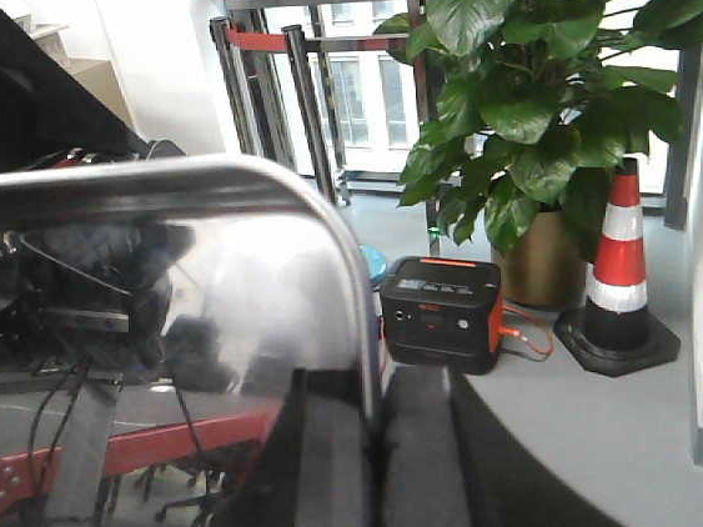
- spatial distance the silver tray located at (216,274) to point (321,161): 1.81 metres
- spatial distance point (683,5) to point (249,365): 1.53 metres
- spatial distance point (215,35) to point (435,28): 0.98 metres
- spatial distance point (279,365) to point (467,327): 1.45 metres
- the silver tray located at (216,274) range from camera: 0.16 metres
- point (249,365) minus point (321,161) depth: -1.77 metres
